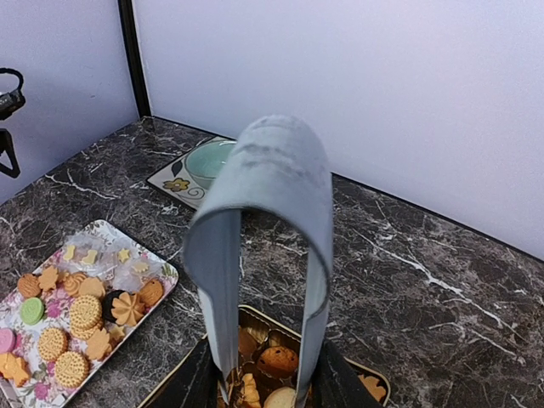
(1) With the gripper at the image centre, which of its sides is less likely to bump the floral tray at 42,391, right or left?
Solution: Right
(2) If this image were displayed mirrored, would the part of the floral tray at 42,391 show up on the right or left half?
Solution: Right
(3) Is the golden cookie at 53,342 more or less of a hazard to an arm working on the right side of the view than to one on the left?
Solution: Less
(4) If the robot was trying to centre the golden cookie, did its aim overshoot to the right?
Solution: Yes
